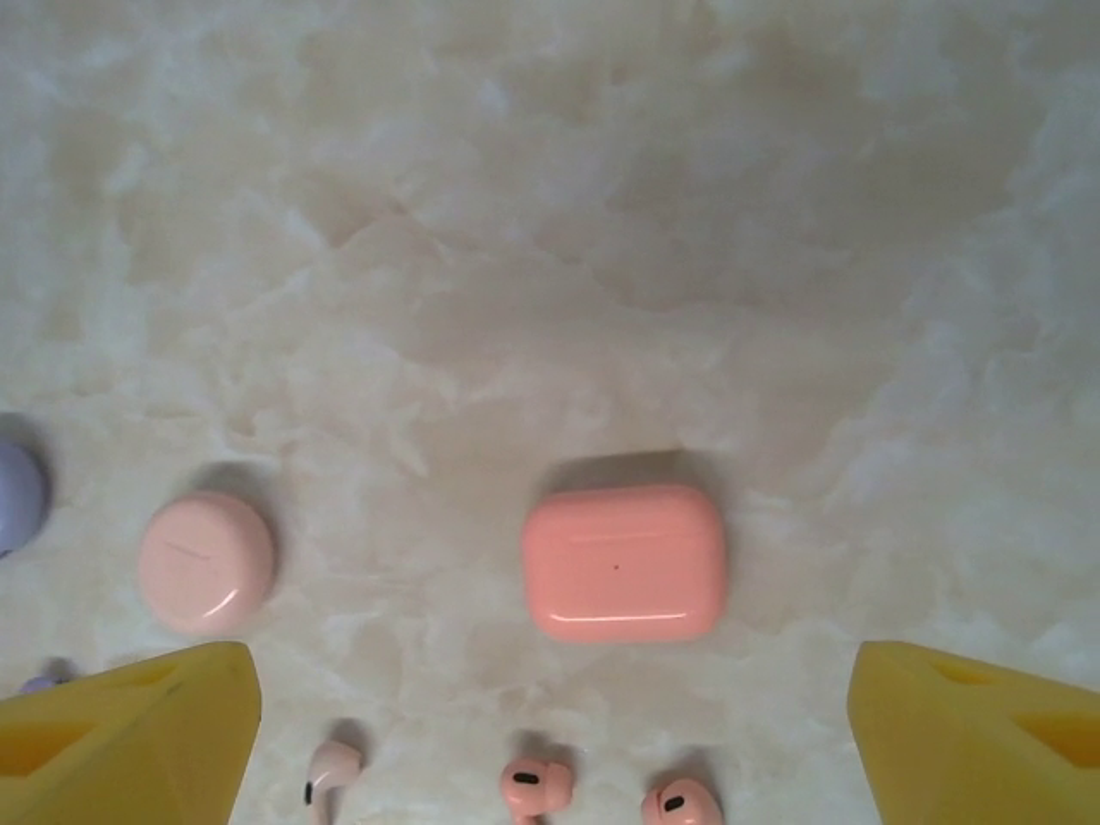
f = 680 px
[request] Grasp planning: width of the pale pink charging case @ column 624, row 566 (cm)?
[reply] around 5.8 cm
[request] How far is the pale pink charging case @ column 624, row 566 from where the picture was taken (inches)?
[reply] around 7.6 in
